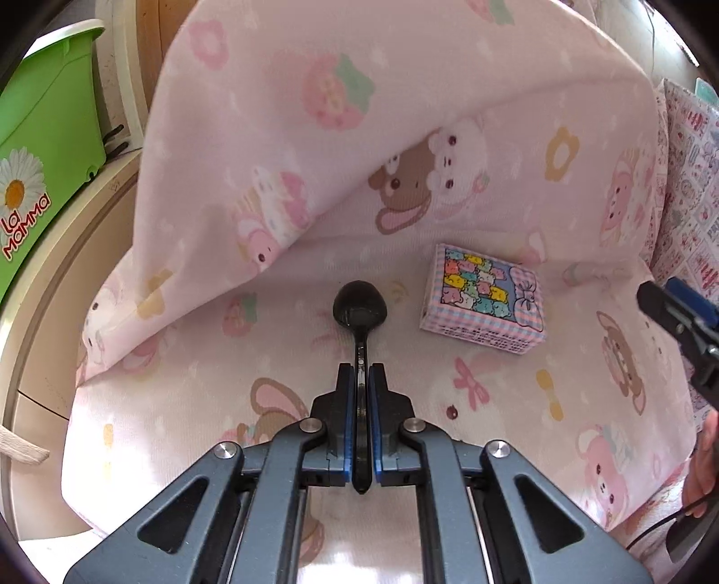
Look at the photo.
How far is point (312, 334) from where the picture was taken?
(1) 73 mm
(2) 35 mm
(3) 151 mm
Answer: (3)
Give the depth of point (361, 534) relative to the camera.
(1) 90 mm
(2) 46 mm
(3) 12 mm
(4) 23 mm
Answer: (1)
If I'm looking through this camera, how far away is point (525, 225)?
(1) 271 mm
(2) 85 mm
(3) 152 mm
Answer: (3)
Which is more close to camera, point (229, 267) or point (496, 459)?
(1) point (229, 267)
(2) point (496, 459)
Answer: (2)
